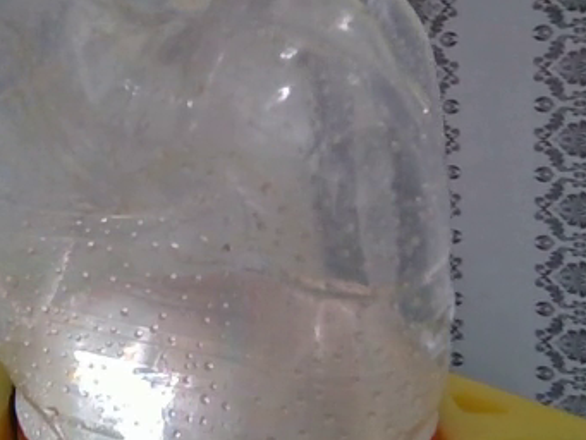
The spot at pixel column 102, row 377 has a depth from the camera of 7.0 cm.
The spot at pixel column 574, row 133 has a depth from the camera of 58.3 cm.
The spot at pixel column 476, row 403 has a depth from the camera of 8.6 cm.
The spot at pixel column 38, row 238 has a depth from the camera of 8.0 cm.
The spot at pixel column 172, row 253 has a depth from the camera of 7.7 cm.
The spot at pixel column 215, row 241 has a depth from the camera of 7.8 cm.
